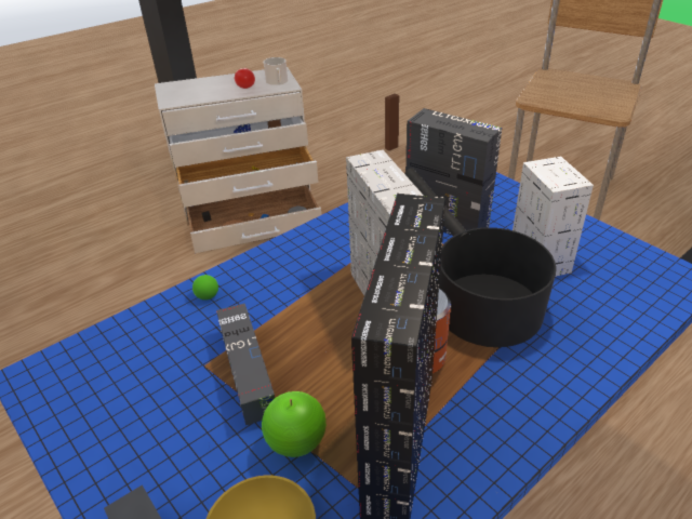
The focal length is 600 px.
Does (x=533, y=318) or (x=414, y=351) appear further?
(x=533, y=318)

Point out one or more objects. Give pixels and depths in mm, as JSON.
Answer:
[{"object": "ball", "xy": [205, 287], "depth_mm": 945}, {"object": "box", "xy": [455, 162], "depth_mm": 991}, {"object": "pot", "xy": [495, 276], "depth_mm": 978}]

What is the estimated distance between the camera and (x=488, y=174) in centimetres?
99.1

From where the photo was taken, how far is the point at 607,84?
2.435 meters

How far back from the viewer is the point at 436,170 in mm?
1023

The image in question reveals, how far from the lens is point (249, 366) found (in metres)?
0.796

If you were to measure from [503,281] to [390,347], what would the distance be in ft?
1.774

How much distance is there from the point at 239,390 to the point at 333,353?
0.157 metres

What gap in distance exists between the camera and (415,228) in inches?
23.26

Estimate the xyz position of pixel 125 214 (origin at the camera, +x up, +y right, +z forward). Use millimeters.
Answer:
(192, -937, 2628)

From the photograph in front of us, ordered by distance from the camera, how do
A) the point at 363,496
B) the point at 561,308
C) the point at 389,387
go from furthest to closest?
the point at 561,308 > the point at 363,496 > the point at 389,387

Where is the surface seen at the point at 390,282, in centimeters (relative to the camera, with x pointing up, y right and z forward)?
(-2.0, 4.0, 52.8)

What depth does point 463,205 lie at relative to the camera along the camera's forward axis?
40.56 inches

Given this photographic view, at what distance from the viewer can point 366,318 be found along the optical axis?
494 millimetres

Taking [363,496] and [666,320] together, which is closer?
[363,496]

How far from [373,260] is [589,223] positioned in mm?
481

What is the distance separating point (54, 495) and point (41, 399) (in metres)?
0.158

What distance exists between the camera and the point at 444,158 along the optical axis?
0.999 meters
